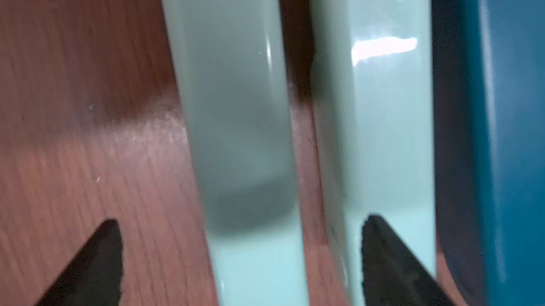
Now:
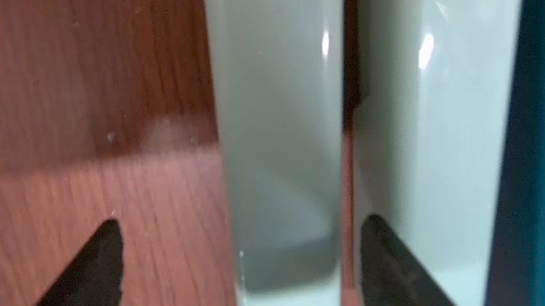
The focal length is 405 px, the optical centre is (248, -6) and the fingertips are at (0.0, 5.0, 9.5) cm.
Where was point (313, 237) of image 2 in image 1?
[270, 180]
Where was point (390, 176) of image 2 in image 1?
[336, 124]
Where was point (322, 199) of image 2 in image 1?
[273, 145]
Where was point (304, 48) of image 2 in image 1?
[243, 3]
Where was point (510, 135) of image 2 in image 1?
[436, 73]
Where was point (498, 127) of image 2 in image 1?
[425, 67]
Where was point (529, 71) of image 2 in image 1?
[449, 12]
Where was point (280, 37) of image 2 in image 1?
out of view
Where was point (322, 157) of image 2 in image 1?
[269, 106]
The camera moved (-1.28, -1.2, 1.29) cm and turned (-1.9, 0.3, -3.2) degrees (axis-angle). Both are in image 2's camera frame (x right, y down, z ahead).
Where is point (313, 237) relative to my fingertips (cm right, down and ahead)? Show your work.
Match in image 1: (270, 180)
Lens distortion: small
With the camera's turn undone = (270, 180) rotated by (1.9, -0.3, 3.2) degrees = (258, 165)
Shift in y = 165 − 237 = -72 px
Pixels from centre = 165 − (-6) = 171 px
Depth = (focal length × move down − pixels from centre × move ahead) / shift = (405 × (-1.2) − 171 × 1.29) / (-72) = (-486 − 220.59) / (-72) = -706.59 / (-72) = 9.8 cm
Right of the camera ≈ 1.6 cm
Down from the camera ≈ 5.5 cm
From the fingertips = (right, down, depth) − fingertips = (1.6, 5.5, 9.8) − (0.0, 5.0, 9.5) = (1.6, 0.5, 0.3) cm
If I closed now, would that point be between the fingertips? yes
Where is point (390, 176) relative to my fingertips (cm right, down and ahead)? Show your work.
Match in image 1: (336, 124)
Lens distortion: small
With the camera's turn undone = (336, 124) rotated by (1.9, -0.3, 3.2) degrees = (326, 114)
Shift in x = 326 − 390 = -64 px
Pixels from centre = 326 − 248 = 78 px
Depth = (focal length × move right − pixels from centre × move ahead) / shift = (405 × (-1.28) − 78 × 1.29) / (-64) = (-518.4 − 100.62) / (-64) = -619.02 / (-64) = 9.7 cm
Right of the camera ≈ 3.4 cm
Down from the camera ≈ 4.1 cm
From the fingertips = (right, down, depth) − fingertips = (3.4, 4.1, 9.7) − (0.0, 5.0, 9.5) = (3.4, -0.9, 0.2) cm
If I closed now, would that point be between the fingertips? maybe
